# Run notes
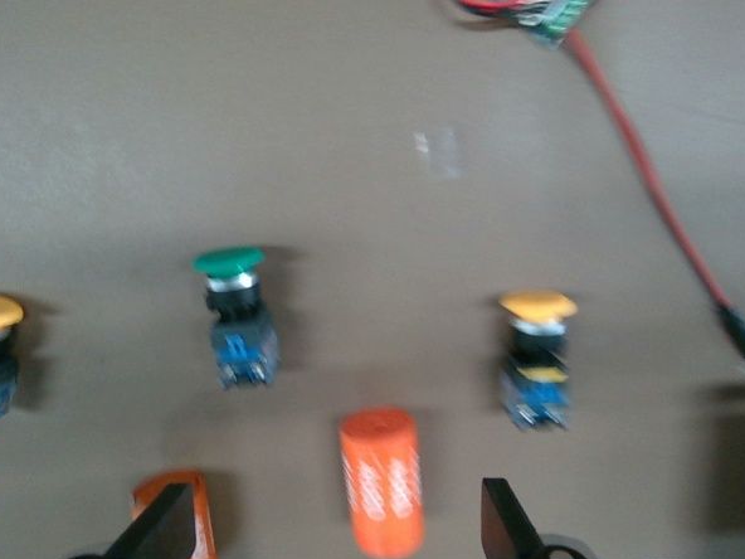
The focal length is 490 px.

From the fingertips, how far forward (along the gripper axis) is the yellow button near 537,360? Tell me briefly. Around 12.3 centimetres forward.
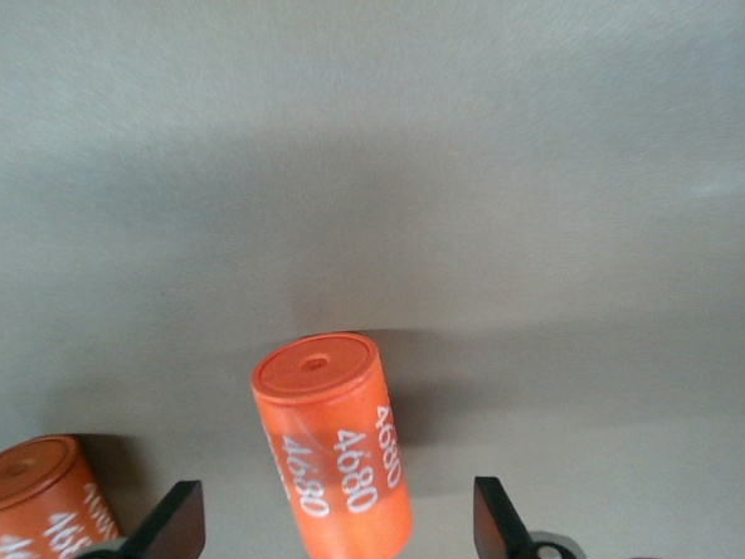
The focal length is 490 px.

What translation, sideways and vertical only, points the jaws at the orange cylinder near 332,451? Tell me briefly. 0.3 centimetres left and 1.4 centimetres up, then it's aligned.
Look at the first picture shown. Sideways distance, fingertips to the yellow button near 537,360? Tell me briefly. About 10.8 centimetres right, I think.
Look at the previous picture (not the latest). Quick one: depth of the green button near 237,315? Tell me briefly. Roughly 27.9 centimetres.
